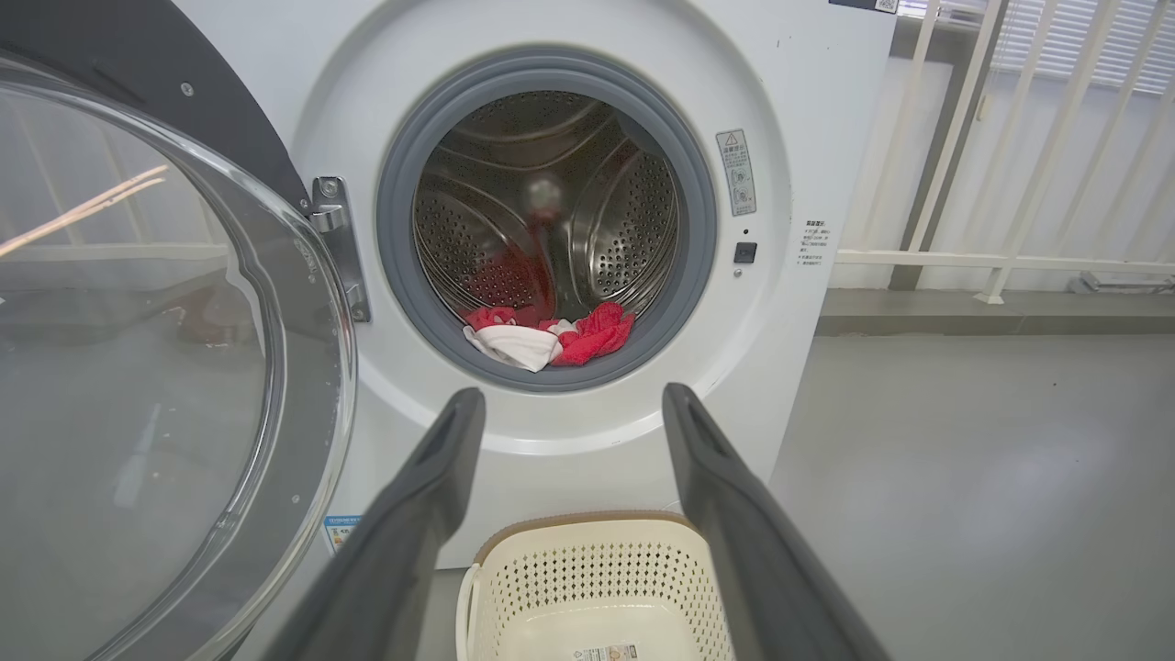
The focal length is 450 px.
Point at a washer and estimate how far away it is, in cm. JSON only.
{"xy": [650, 117], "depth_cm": 38.3}
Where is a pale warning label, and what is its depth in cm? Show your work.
Position in the image: (732, 140)
Edges: (730, 131), (747, 213)
Apparent size = sqrt((747 - 730)**2 + (213 - 131)**2) = 84 px
True size ~ 7.7 cm
Depth = focal length * true size / apparent size = 450 * 7.7 / 84 = 41.2 cm
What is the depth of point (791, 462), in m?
0.81
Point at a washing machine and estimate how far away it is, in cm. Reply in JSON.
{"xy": [393, 163], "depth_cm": 38.1}
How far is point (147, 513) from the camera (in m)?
0.23
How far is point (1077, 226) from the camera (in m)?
1.15
